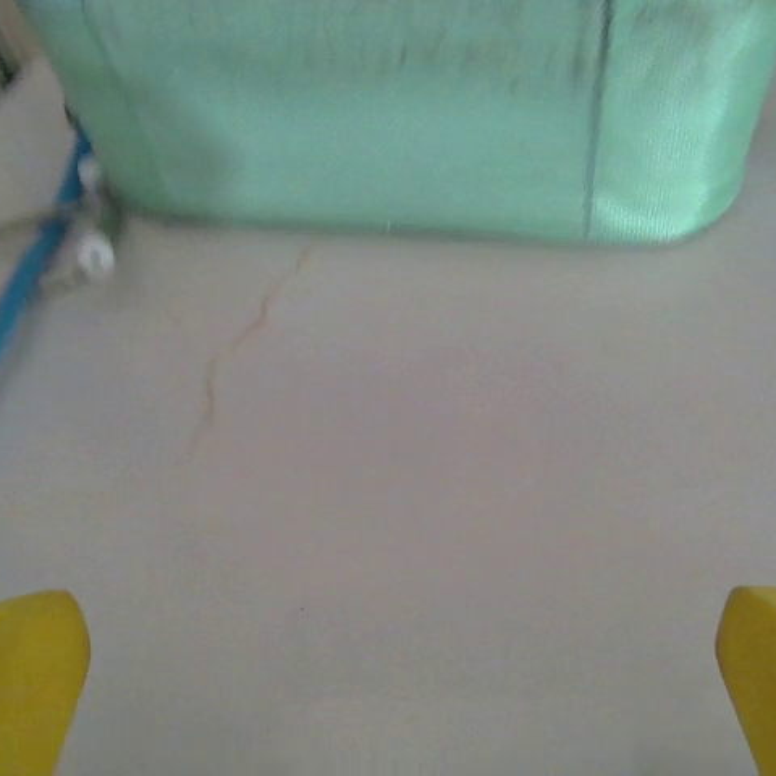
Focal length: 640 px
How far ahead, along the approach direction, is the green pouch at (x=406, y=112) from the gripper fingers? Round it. 0.14 m
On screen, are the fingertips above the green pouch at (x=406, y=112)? no
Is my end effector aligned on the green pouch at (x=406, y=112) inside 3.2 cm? no
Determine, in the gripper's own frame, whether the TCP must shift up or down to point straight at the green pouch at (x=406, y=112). up
